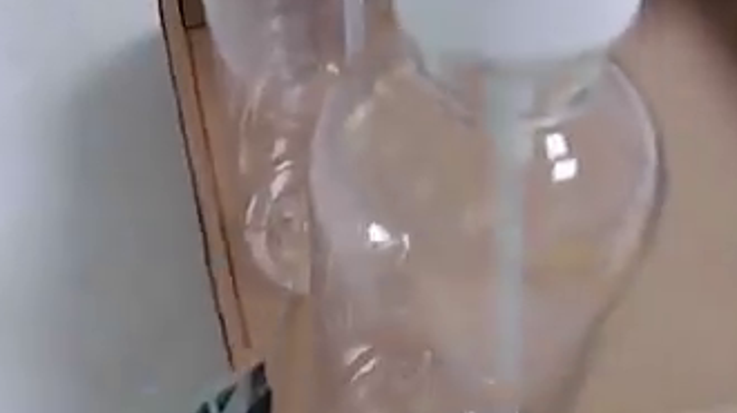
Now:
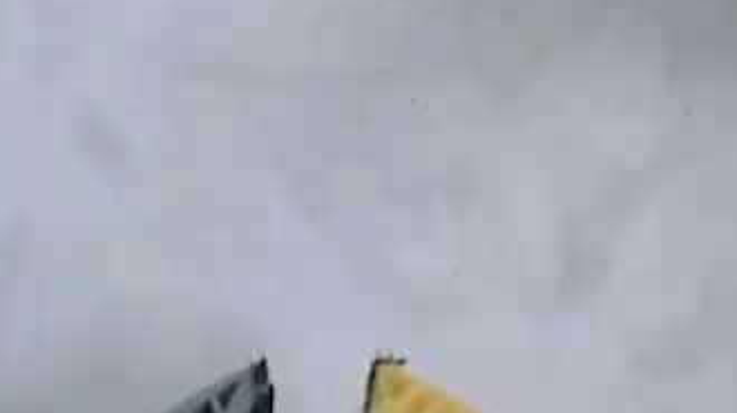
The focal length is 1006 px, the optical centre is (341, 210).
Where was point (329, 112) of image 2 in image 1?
out of view
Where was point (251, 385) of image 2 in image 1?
on the gripper
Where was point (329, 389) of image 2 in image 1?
out of view
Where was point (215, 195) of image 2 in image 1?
out of view
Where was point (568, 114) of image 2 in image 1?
out of view
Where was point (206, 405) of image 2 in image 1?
on the gripper
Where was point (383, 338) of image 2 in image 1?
out of view
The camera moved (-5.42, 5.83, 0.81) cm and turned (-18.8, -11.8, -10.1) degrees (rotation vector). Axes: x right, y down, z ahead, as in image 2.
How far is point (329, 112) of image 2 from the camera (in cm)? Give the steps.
Match in image 1: out of view, so can't triangulate
Estimated depth ~ 17.7 cm
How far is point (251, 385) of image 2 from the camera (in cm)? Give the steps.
Match in image 1: it moves with the camera, so can't triangulate
Estimated depth ~ 12.7 cm
